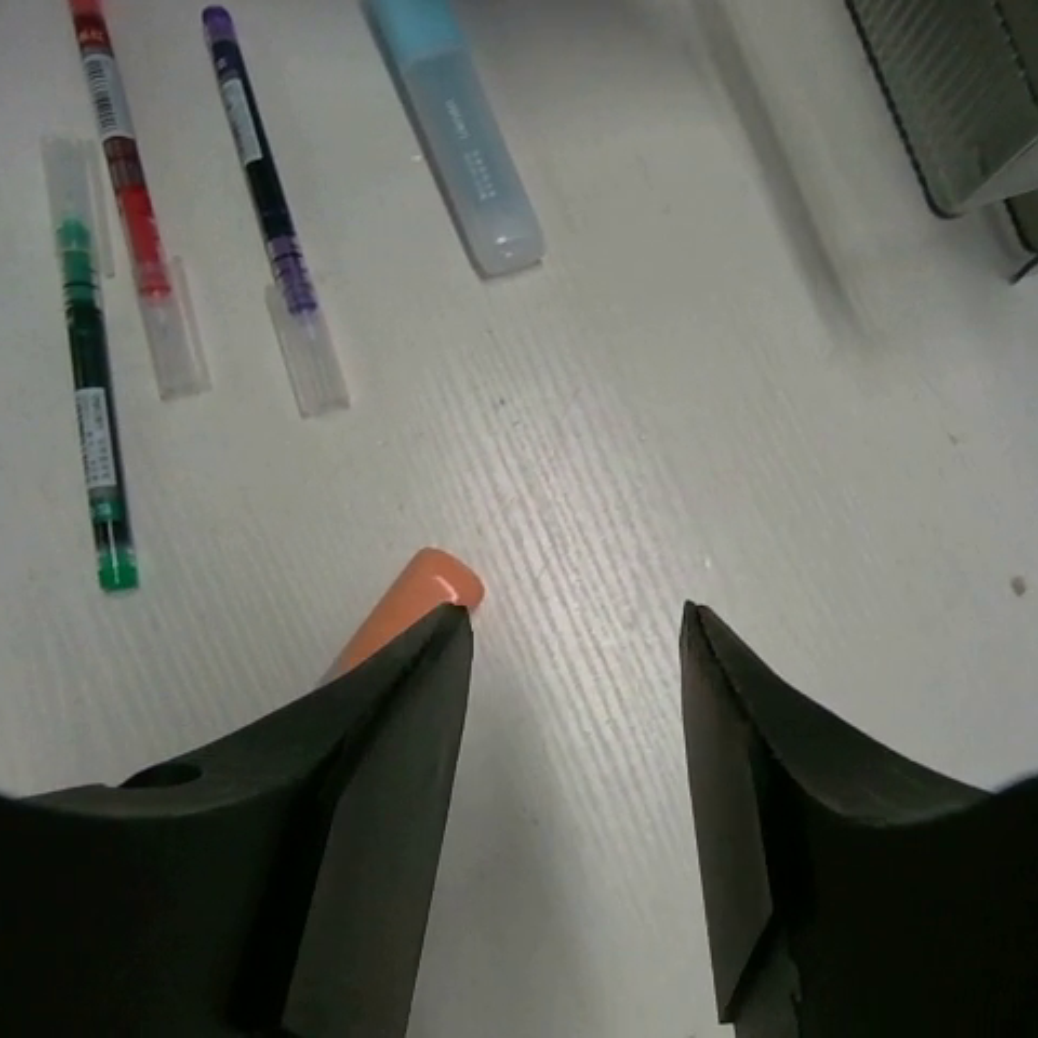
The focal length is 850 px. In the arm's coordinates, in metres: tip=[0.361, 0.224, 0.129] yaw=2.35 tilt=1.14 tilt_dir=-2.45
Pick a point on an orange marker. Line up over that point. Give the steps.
Orange marker: at (433, 578)
Spot straight below the gripper: (520, 675)
Error right in the picture ≈ -0.028 m
Error up in the picture ≈ 0.026 m
Picture right, in the arm's axes = (cos(yaw), sin(yaw)) = (cos(2.35), sin(2.35)) = (-0.703, 0.711)
Picture up, in the arm's axes = (-sin(yaw), cos(yaw)) = (-0.711, -0.703)
Move = error right × picture right + error up × picture up = -0.028 × (-0.703, 0.711) + 0.026 × (-0.711, -0.703) = (0.001, -0.038) m
New position = tip + move = (0.361, 0.224) + (0.001, -0.038) = (0.362, 0.186) m
Length of the move = √(0.001² + (-0.038)²) = 0.038 m
Lined up before moving (within 0.02 m)? 0.038 ≥ 0.02, so no
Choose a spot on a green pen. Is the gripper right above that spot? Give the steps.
Green pen: at (63, 156)
Spot straight below the gripper: (520, 675)
Error right in the picture ≈ -0.149 m
Error up in the picture ≈ 0.155 m
Picture right, in the arm's axes = (cos(yaw), sin(yaw)) = (cos(2.35), sin(2.35)) = (-0.703, 0.711)
Picture up, in the arm's axes = (-sin(yaw), cos(yaw)) = (-0.711, -0.703)
Move = error right × picture right + error up × picture up = -0.149 × (-0.703, 0.711) + 0.155 × (-0.711, -0.703) = (-0.005, -0.215) m
New position = tip + move = (0.361, 0.224) + (-0.005, -0.215) = (0.356, 0.009) m
Length of the move = √((-0.005)² + (-0.215)²) = 0.215 m
Lined up (within 0.02 m)? 0.215 ≥ 0.02, so no
